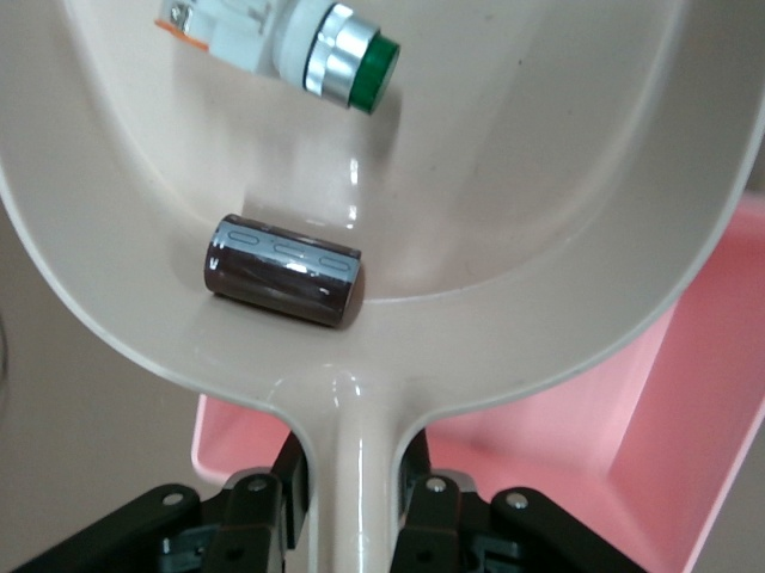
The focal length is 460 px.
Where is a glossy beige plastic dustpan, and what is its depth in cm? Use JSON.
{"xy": [538, 185], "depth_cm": 17.2}
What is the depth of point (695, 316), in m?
0.314
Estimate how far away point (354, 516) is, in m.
0.125
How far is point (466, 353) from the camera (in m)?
0.158
